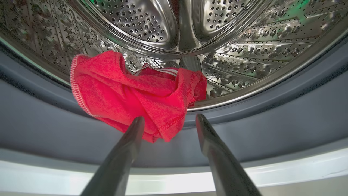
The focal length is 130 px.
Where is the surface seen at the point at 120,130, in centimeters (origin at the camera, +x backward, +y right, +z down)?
(-15.6, -6.1, 4.1)

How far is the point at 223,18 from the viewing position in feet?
1.16

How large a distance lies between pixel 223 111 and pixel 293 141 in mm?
73

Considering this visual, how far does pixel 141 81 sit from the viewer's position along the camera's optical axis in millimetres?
140

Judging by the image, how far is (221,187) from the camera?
0.188ft

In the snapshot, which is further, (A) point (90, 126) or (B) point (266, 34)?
(B) point (266, 34)

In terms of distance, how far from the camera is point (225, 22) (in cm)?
36.1

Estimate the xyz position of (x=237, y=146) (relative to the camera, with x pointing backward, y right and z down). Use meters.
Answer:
(-0.146, 0.070, 0.057)

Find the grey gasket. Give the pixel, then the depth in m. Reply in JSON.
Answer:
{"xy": [271, 109], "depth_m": 0.143}

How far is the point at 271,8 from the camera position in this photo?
288 millimetres

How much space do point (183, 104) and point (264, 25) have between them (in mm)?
302

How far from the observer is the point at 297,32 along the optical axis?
0.24m

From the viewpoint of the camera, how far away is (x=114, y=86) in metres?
0.13

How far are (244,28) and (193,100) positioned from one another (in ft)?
0.96

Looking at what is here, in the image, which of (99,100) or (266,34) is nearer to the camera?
(99,100)

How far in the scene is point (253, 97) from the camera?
0.533 ft

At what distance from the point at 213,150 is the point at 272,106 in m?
0.12

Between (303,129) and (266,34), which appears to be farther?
(266,34)
